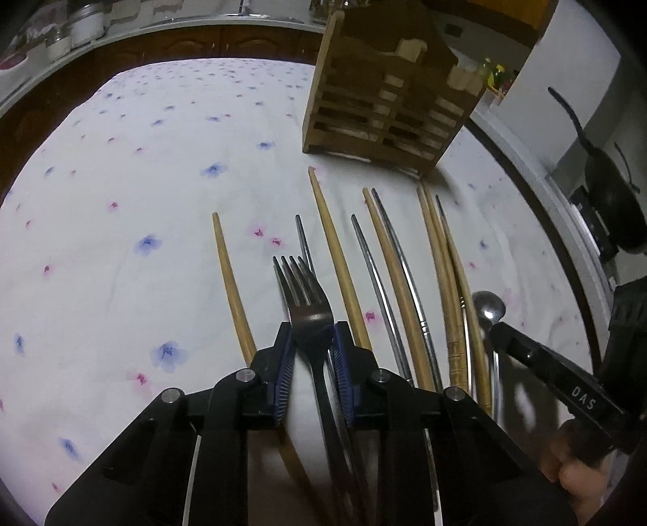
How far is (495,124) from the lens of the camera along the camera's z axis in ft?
1.489

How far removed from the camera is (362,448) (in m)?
0.104

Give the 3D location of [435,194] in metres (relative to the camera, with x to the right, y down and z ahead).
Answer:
(0.133, -0.077, 0.237)

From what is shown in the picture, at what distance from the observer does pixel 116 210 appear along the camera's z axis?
0.137m

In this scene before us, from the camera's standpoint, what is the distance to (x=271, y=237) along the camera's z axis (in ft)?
0.518

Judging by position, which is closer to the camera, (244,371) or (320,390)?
(244,371)

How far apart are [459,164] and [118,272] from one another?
41.6cm

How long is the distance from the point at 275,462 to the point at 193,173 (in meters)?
0.200

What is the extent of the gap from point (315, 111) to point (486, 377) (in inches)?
9.72

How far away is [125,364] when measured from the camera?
3.77 inches

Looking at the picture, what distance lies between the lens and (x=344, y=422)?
11.0cm

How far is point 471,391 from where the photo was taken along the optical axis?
130 millimetres

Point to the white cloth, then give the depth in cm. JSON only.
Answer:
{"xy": [121, 211], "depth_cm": 13.9}

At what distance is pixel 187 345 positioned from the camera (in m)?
0.112

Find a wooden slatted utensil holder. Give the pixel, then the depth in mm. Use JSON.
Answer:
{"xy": [384, 101], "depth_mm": 170}

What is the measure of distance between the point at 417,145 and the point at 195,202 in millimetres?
207

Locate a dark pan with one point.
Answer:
[610, 194]

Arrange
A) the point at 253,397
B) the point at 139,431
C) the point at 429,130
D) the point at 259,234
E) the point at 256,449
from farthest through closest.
the point at 429,130 > the point at 259,234 > the point at 256,449 > the point at 253,397 > the point at 139,431

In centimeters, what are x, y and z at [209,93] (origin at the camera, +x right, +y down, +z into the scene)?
(-13.4, -22.6, 25.0)

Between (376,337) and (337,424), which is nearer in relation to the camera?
(337,424)

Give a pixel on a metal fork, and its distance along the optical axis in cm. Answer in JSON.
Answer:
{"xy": [302, 291], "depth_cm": 13.5}
